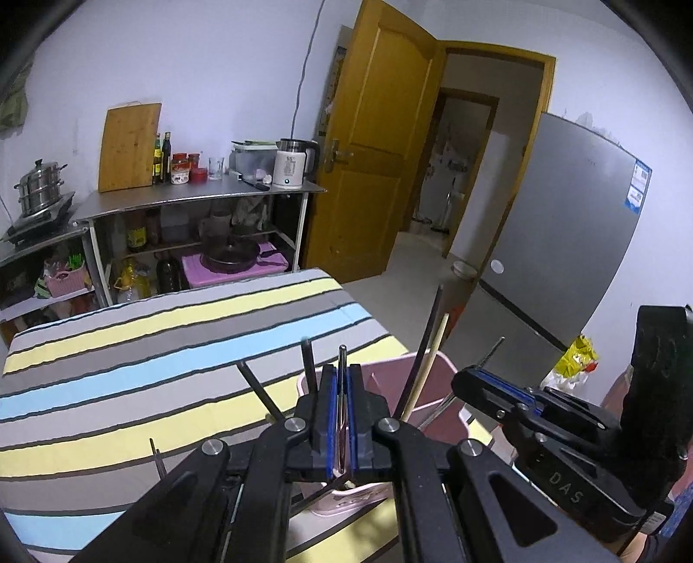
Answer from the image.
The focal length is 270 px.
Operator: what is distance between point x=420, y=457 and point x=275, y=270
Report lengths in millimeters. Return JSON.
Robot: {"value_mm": 1325}
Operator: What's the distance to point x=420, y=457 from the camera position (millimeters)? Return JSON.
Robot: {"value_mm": 63}
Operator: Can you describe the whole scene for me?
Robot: This is a kitchen-like room with a cloth-covered table in the foreground and a pink container standing on it. Behind it are metal counters with cookware and bottles, an open wooden door, and a tall grey refrigerator on the right. Black gripper parts reach into the view from the bottom and right.
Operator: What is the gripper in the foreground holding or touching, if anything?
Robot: It seems to be gripping a thin, shiny metal utensil.
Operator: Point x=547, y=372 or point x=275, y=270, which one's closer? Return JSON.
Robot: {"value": "point x=547, y=372"}
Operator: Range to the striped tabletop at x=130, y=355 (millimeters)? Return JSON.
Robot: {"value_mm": 302}
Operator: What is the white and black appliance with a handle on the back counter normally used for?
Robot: Boiling water.
